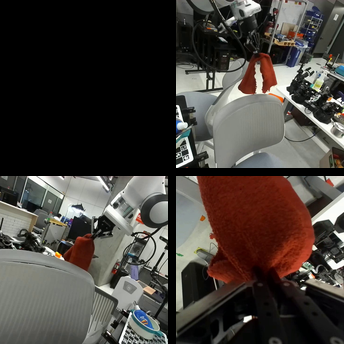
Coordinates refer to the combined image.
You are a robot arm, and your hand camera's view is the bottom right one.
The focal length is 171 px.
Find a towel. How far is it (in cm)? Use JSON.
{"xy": [254, 215], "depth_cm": 17.0}
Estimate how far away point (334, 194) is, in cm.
97.4
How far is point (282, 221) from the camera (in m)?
0.164
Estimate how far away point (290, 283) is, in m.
0.130
